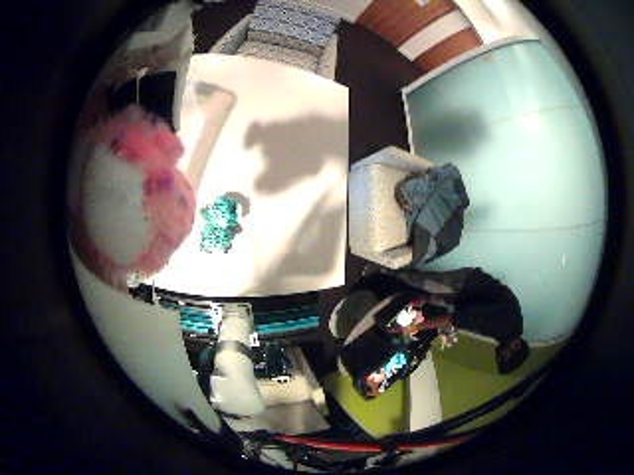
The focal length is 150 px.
Operator: Relative to the spot at x=371, y=224, how far back does the spot at x=430, y=86 sit?
Robot: In this image, the spot at x=430, y=86 is behind the spot at x=371, y=224 by roughly 612 millimeters.
Operator: How far away does the spot at x=268, y=171 sit from the point where this was shot?
Robot: In camera coordinates, the spot at x=268, y=171 has a depth of 398 millimeters.
Operator: How far back from the lens is the spot at x=236, y=192?
Robot: The range from the camera to the spot at x=236, y=192 is 352 millimeters.
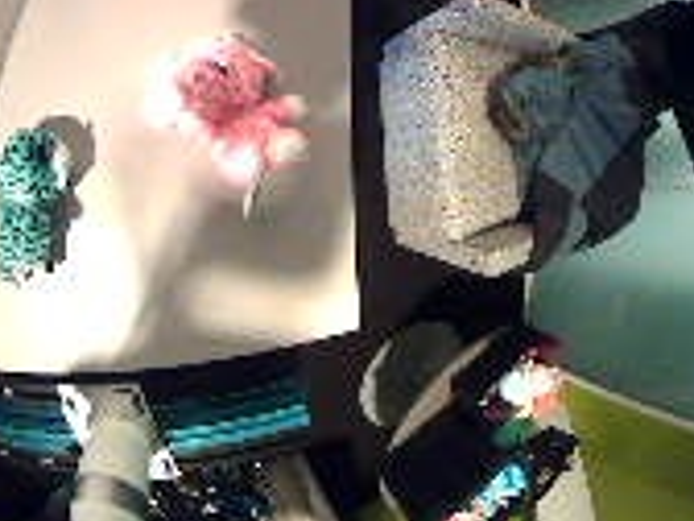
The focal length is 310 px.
Operator: How far away does the spot at x=229, y=130 sit from the point where this was shot?
Robot: In camera coordinates, the spot at x=229, y=130 has a depth of 270 millimeters.
Operator: How far back from the lens is the spot at x=394, y=26?
Robot: The range from the camera to the spot at x=394, y=26 is 1099 millimeters.
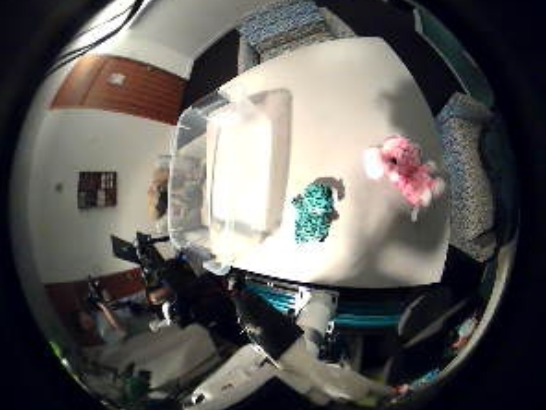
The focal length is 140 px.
Operator: How far away does the spot at x=205, y=100 sit from the point where this was shot?
Robot: In camera coordinates, the spot at x=205, y=100 has a depth of 301 millimeters.
Operator: How far back from the lens is the spot at x=310, y=294?
Robot: The range from the camera to the spot at x=310, y=294 is 399 millimeters.
